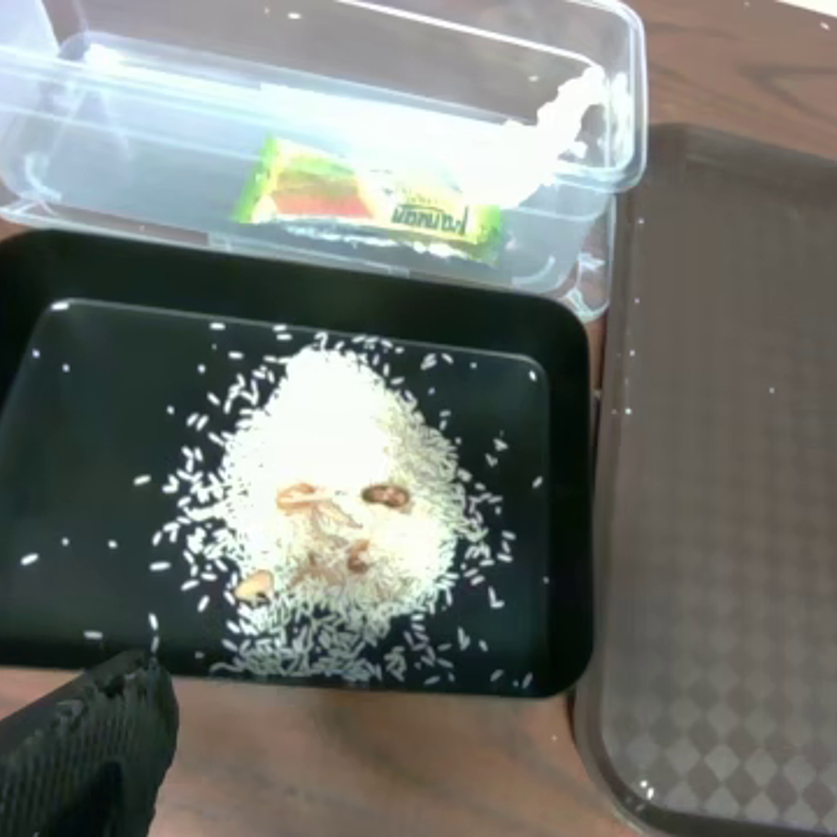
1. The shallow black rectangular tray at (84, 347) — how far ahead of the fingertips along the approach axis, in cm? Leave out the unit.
26.2
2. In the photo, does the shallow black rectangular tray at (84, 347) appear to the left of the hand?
Yes.
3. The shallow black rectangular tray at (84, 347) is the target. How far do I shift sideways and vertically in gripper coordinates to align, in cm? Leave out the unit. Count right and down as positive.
-19.8, 5.3
